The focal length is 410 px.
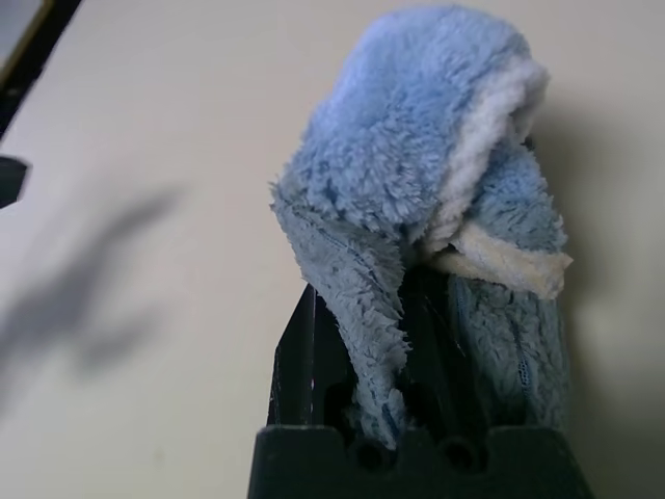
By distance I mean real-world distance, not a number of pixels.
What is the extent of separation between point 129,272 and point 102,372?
0.063 meters

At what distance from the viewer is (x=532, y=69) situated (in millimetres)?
89

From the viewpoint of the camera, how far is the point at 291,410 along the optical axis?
74 millimetres

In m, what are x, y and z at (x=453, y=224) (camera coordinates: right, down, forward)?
(0.029, -0.006, 0.094)

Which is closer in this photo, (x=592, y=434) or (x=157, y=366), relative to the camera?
(x=592, y=434)

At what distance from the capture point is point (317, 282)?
0.299ft

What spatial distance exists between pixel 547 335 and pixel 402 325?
0.035 m

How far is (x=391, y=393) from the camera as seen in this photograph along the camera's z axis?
78 millimetres

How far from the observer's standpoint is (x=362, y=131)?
0.092 meters

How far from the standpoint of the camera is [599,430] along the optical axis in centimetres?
9.2

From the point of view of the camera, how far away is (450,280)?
102 mm

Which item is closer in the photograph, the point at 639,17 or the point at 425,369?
the point at 425,369

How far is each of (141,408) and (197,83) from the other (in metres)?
0.232

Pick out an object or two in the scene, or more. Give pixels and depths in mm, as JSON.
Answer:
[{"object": "rag", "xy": [415, 156], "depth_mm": 90}]

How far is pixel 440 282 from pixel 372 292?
2.4cm

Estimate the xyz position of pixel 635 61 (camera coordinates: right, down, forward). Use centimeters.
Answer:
(8.7, -5.3, 11.5)

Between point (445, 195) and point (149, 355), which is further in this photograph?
point (149, 355)

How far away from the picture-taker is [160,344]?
0.700 ft
